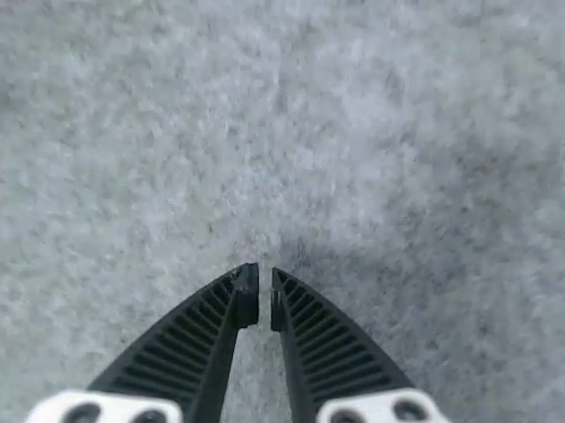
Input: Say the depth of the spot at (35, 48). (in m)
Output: The spot at (35, 48) sits about 0.172 m away.
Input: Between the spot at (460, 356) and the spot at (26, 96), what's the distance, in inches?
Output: 7.9 in
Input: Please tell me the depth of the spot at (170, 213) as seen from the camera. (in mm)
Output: It's 157 mm away.
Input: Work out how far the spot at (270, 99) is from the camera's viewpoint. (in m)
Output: Around 0.170 m.
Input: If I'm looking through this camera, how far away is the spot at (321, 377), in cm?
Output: 8.6 cm, roughly.
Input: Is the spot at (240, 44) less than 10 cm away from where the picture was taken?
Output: No
